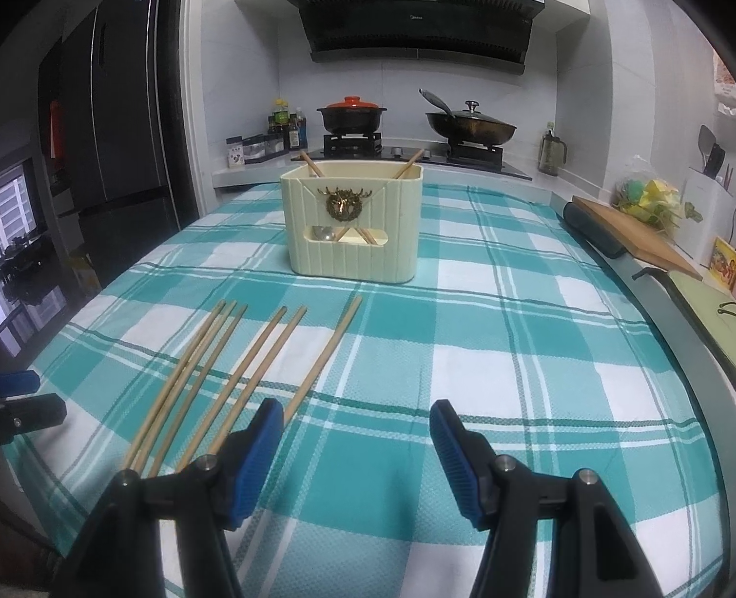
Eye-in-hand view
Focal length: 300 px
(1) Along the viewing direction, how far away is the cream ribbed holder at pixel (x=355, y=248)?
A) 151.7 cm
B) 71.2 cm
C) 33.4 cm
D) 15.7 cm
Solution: C
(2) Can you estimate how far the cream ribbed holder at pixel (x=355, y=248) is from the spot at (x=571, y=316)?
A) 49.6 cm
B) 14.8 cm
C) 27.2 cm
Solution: C
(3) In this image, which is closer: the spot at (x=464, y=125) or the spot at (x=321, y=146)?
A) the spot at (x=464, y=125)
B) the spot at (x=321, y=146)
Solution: A
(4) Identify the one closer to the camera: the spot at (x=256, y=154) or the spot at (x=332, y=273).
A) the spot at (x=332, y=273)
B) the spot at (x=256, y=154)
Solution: A
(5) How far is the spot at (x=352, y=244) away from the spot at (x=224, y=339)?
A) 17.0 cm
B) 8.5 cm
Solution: A
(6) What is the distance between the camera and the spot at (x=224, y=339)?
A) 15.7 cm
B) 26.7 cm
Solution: B
